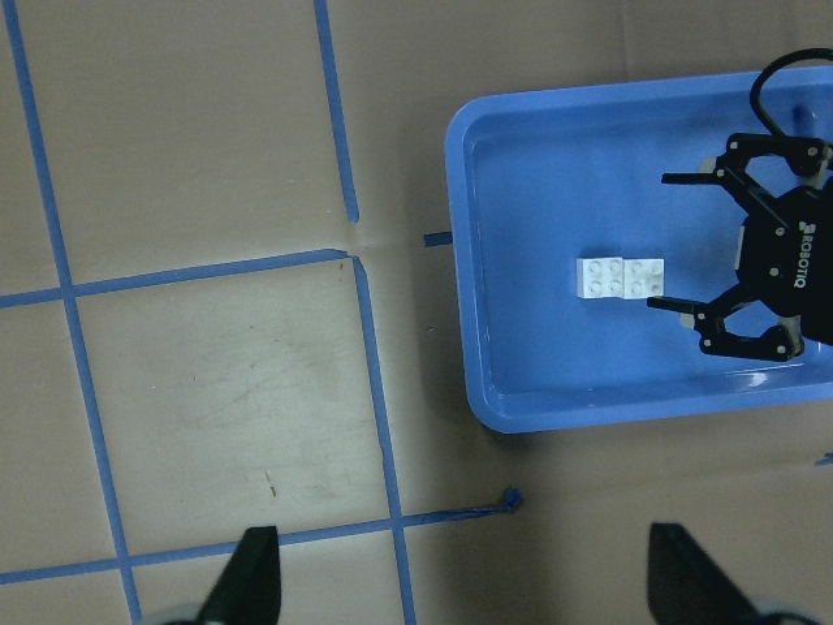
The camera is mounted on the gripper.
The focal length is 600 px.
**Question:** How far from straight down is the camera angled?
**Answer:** 7°

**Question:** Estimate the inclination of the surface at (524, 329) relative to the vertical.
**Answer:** 89°

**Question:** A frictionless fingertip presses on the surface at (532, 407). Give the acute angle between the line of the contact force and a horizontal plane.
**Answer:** 20°

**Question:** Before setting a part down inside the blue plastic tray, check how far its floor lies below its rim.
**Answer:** 3.1cm

